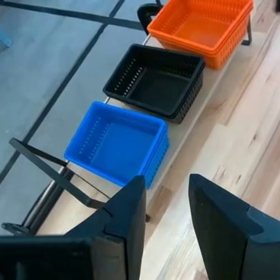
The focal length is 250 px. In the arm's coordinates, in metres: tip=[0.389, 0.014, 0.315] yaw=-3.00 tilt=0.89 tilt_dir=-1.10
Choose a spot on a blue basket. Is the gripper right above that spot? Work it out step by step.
Blue basket: at (116, 143)
Spot straight below the gripper: (231, 248)
Gap right in the picture: about -0.177 m
Gap up in the picture: about 0.184 m
Picture right, in the arm's axes = (cos(yaw), sin(yaw)) = (cos(-3.00), sin(-3.00)) = (-0.990, -0.141)
Picture up, in the arm's axes = (-sin(yaw), cos(yaw)) = (0.141, -0.990)
Move = gap right * picture right + gap up * picture up = -0.177 * (-0.990, -0.141) + 0.184 * (0.141, -0.990) = (0.201, -0.157) m
Target = tip + move = (0.389, 0.014) + (0.201, -0.157) = (0.590, -0.143) m
Length of the move = sqrt(0.201^2 + (-0.157)^2) = 0.255 m
Lined up (within 0.02 m)? 0.255 >= 0.02, so no
